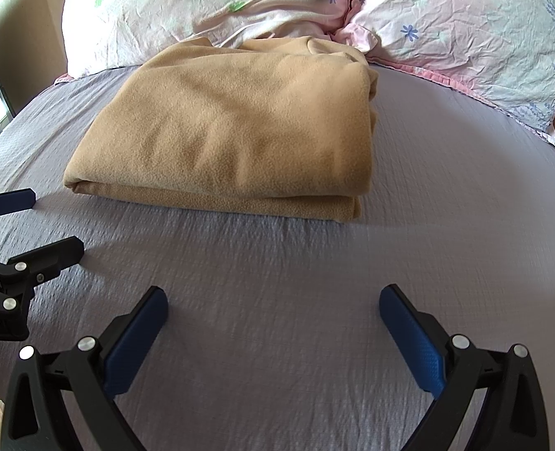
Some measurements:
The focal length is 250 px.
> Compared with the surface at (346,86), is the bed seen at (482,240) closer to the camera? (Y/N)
N
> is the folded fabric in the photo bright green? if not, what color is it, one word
Tan
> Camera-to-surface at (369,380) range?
approx. 9.0 centimeters
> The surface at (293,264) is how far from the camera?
approx. 12.3 centimeters
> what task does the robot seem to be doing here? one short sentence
It seems to be folding or handling a piece of cloth on a bed.
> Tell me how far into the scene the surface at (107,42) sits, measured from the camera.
approx. 25.8 centimeters
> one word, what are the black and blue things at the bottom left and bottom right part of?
Gripper
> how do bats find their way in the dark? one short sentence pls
Most bats use echolocation, making calls and listening for the echoes.
